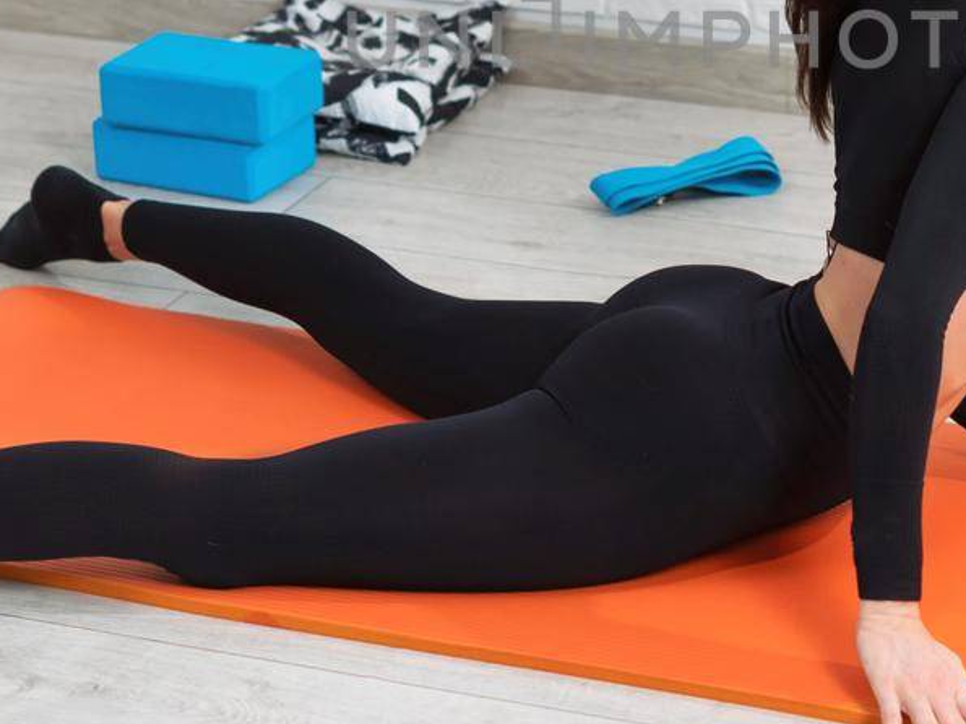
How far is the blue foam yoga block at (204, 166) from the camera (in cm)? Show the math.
Edges: (94, 161), (314, 163)
Physical size ≈ 31.8 cm
Apparent size = √((314 - 94)² + (163 - 161)²) = 220 px
Focal length ≈ 2640 px
Depth = focal length × physical size / apparent size = 2640 × 31.8 / 220 = 381.6 cm
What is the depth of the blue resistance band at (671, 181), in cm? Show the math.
Edges: (591, 189), (777, 163)
Physical size ≈ 27.1 cm
Apparent size = √((777 - 591)² + (189 - 163)²) = 188 px
Depth = focal length × physical size / apparent size = 2640 × 27.1 / 188 = 380.6 cm
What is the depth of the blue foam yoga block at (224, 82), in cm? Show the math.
Edges: (99, 75), (321, 102)
Physical size ≈ 32.1 cm
Apparent size = √((321 - 99)² + (102 - 75)²) = 224 px
Depth = focal length × physical size / apparent size = 2640 × 32.1 / 224 = 378.3 cm
